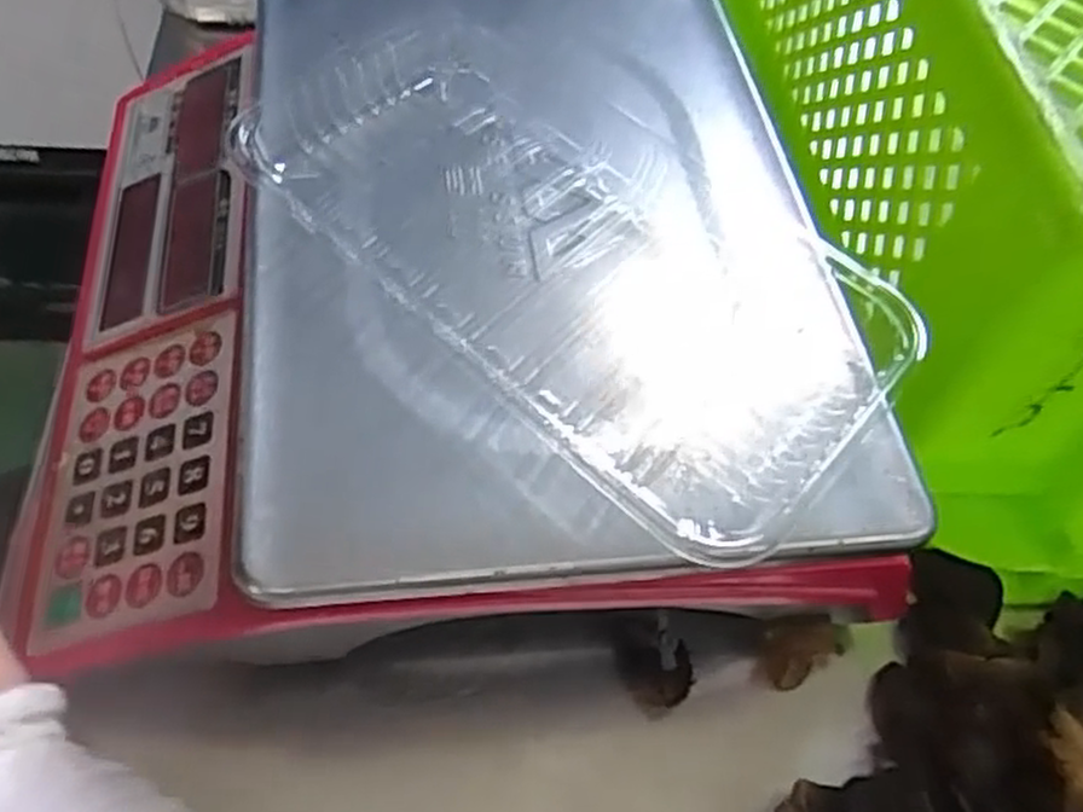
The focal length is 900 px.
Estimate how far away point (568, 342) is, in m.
0.30
